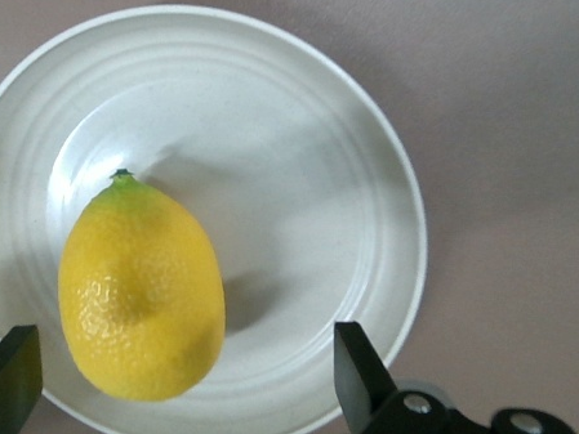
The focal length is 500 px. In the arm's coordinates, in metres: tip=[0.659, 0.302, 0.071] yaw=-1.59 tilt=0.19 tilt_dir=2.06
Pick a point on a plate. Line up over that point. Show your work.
Plate: at (225, 111)
Where the gripper would land: (201, 297)
Gap right in the image ≈ 0.003 m
Gap up in the image ≈ 0.064 m
Image right, in the arm's axes = (cos(yaw), sin(yaw)) = (cos(-1.59), sin(-1.59)) = (-0.019, -1.000)
Image up, in the arm's axes = (-sin(yaw), cos(yaw)) = (1.000, -0.019)
Move = gap right · image right + gap up · image up = 0.003 · (-0.019, -1.000) + 0.064 · (1.000, -0.019) = (0.064, -0.004) m
Goal = tip + move = (0.659, 0.302) + (0.064, -0.004) = (0.723, 0.298) m
Length of the move = √(0.064² + (-0.004)²) = 0.064 m
Lined up before moving (within 0.02 m)? 0.064 ≥ 0.02, so no
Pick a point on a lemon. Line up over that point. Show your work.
Lemon: at (138, 276)
Where the gripper would land: (201, 297)
Gap right in the image ≈ -0.020 m
Gap up in the image ≈ 0.014 m
Image right, in the arm's axes = (cos(yaw), sin(yaw)) = (cos(-1.59), sin(-1.59)) = (-0.019, -1.000)
Image up, in the arm's axes = (-sin(yaw), cos(yaw)) = (1.000, -0.019)
Move = gap right · image right + gap up · image up = -0.020 · (-0.019, -1.000) + 0.014 · (1.000, -0.019) = (0.014, 0.020) m
Goal = tip + move = (0.659, 0.302) + (0.014, 0.020) = (0.673, 0.322) m
Length of the move = √(0.014² + 0.020²) = 0.024 m
Lined up before moving (within 0.02 m)? 0.024 ≥ 0.02, so no
